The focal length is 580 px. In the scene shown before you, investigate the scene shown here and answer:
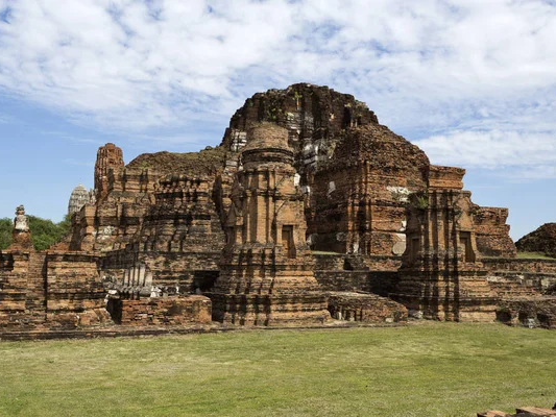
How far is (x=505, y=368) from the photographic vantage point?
10.5 metres

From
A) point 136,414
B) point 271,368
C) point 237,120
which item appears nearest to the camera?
point 136,414

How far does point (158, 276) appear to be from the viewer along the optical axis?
20411mm

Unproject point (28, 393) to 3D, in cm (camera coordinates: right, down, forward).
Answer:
(-329, 245, 766)

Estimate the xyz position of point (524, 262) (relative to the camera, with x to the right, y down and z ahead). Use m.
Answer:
(12.39, 2.70, 29.33)

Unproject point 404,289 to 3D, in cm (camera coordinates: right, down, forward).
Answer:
(461, 295, 2125)

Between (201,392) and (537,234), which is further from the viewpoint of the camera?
(537,234)

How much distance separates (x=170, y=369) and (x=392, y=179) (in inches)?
909

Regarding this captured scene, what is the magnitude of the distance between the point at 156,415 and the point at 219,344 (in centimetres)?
580

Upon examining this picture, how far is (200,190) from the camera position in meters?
27.7

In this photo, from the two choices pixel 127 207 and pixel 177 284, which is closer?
pixel 177 284

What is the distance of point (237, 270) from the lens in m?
17.2

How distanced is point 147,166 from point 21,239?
14.8 m

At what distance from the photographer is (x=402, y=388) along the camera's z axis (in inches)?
337

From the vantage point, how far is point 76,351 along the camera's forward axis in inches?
435

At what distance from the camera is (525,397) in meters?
8.08

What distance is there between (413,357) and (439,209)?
10.0 metres

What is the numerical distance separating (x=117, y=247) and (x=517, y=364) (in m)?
22.2

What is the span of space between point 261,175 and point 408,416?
1151 centimetres

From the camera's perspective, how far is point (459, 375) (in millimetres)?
9683

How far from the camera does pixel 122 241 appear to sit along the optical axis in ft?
96.8

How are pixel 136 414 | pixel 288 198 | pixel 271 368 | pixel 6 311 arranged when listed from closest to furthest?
pixel 136 414 < pixel 271 368 < pixel 6 311 < pixel 288 198

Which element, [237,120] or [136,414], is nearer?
[136,414]
